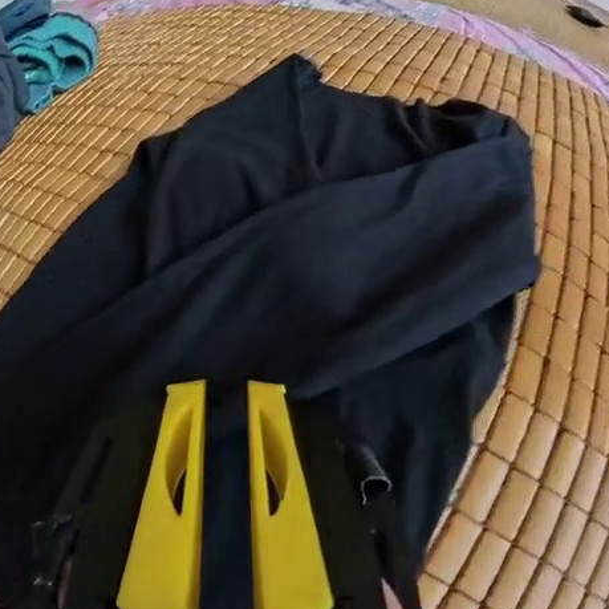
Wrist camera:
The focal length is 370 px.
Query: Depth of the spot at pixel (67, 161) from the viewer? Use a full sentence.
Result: The spot at pixel (67, 161) appears at a camera distance of 0.348 m.
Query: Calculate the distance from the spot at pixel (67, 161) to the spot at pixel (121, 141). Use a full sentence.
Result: The direct distance between the spot at pixel (67, 161) and the spot at pixel (121, 141) works out to 0.067 m.
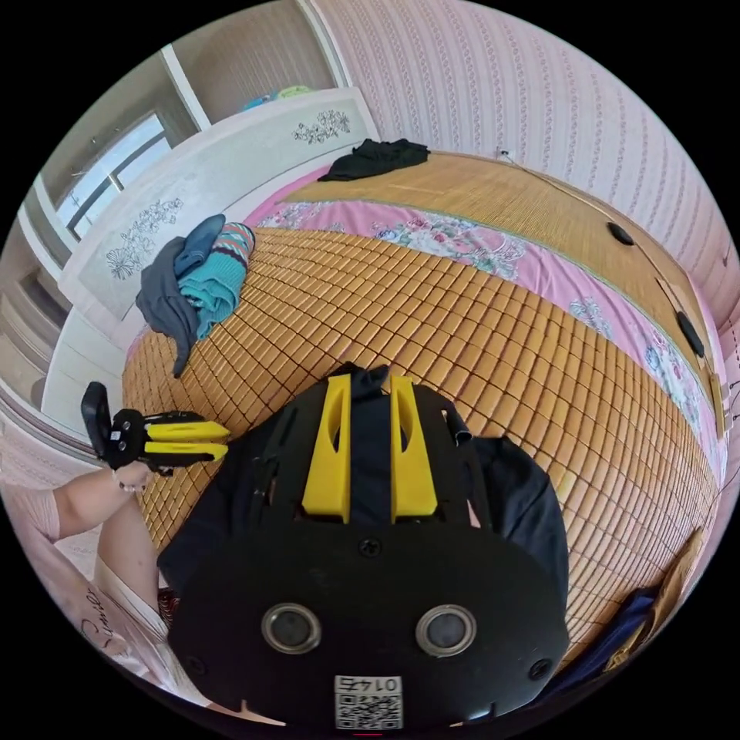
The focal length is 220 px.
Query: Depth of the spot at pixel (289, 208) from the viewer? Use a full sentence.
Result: The spot at pixel (289, 208) appears at a camera distance of 0.610 m.
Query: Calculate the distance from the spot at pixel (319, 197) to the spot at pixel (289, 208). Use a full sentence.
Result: The direct distance between the spot at pixel (319, 197) and the spot at pixel (289, 208) works out to 0.118 m.
